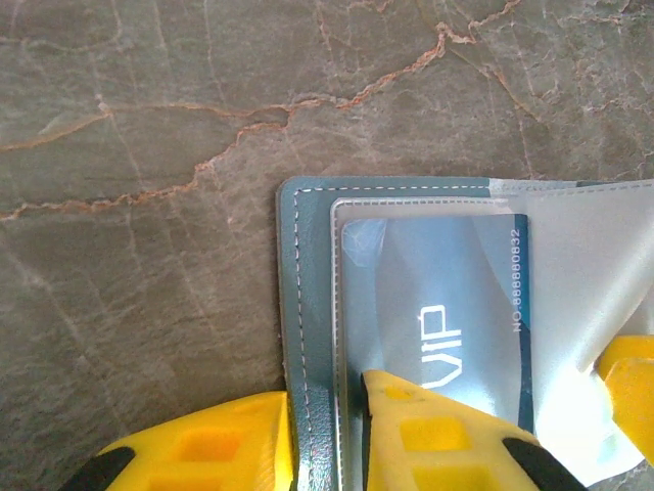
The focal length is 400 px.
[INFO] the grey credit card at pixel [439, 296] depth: 10.0 cm
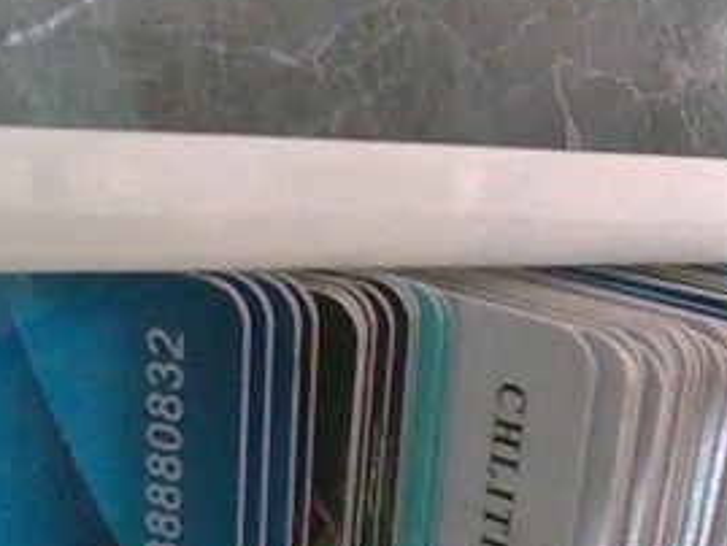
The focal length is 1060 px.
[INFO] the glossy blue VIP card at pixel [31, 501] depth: 7.3 cm
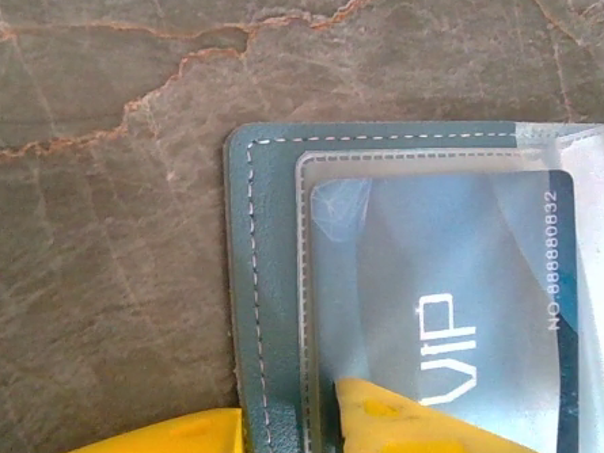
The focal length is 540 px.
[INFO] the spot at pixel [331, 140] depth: 9.5 cm
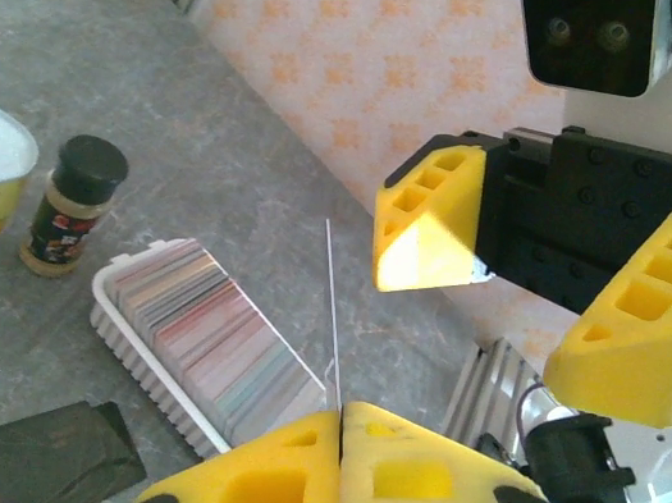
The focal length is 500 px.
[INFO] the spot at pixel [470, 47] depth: 65.3 cm
